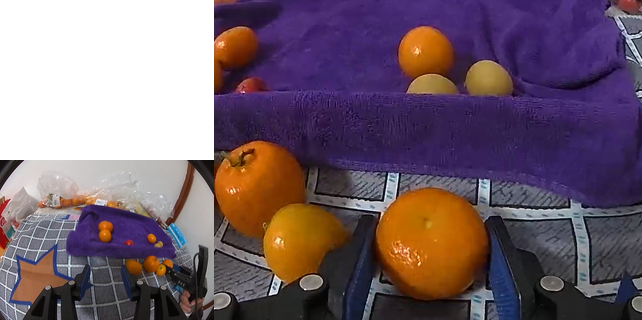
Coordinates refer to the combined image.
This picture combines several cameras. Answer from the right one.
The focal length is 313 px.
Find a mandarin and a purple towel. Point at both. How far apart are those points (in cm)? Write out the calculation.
Mandarin: at (432, 243), depth ≈ 9.7 cm
Purple towel: at (374, 125), depth ≈ 13.3 cm
Offset in the image plane ≈ 4.7 cm
Depth offset = 13.3 - 9.7 = 3.6 cm
Distance = √(offset in the image plane² + depth offset²) = √(4.7² + 3.6²) = 5.9 cm
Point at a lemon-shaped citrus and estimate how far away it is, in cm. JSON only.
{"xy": [300, 241], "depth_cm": 9.8}
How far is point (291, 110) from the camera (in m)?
0.136
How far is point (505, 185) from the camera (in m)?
0.137
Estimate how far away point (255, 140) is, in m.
0.150
